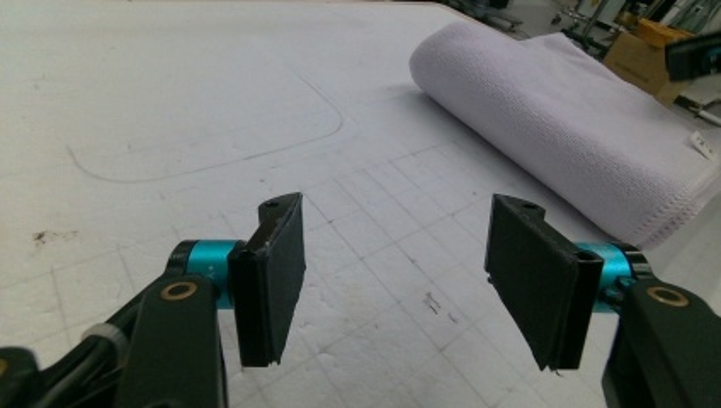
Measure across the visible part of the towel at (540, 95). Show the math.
Actual size: about 17.7 cm
Edge pixels: (451, 26), (695, 214)
Apparent size = sqrt((695 - 451)^2 + (214 - 26)^2) = 308 px
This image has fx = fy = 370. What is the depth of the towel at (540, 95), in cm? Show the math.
Distance from the camera = focal length * actual size / apparent size = 370 * 17.7 / 308 = 21.3 cm
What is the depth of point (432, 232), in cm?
17.4
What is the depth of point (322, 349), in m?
0.120
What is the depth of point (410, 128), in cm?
24.4
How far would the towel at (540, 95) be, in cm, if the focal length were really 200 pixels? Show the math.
Distance from the camera = focal length * actual size / apparent size = 200 * 17.7 / 308 = 11.5 cm
